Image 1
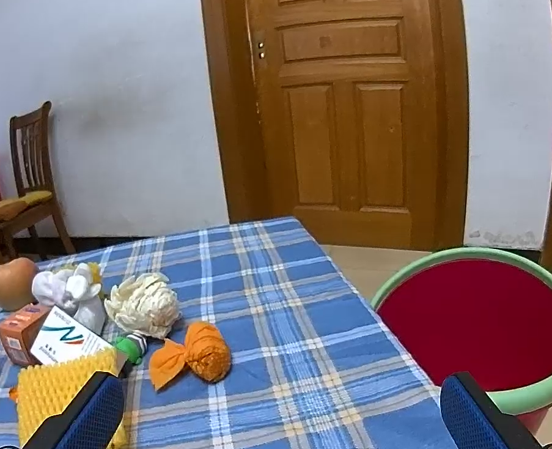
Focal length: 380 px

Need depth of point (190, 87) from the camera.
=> Around 1.46 meters.
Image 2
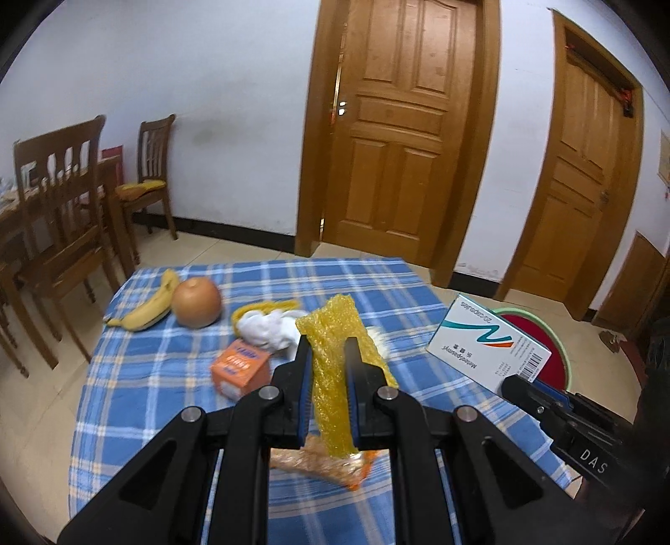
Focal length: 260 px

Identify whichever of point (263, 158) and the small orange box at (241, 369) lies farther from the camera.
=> Point (263, 158).
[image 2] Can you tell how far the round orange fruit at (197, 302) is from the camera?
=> Around 0.29 meters.
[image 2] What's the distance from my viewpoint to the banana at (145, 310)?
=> Around 0.28 meters.
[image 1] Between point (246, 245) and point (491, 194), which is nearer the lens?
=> Point (246, 245).
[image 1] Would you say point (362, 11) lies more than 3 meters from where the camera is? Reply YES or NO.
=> NO.
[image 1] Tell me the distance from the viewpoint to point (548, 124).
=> Around 1.08 meters.
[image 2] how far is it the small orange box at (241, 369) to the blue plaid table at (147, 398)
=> Around 0.13 meters.
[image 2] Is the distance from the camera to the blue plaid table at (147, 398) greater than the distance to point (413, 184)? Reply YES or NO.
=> NO.
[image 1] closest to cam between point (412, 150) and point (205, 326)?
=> Point (205, 326).
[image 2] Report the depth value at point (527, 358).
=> Around 0.13 meters.
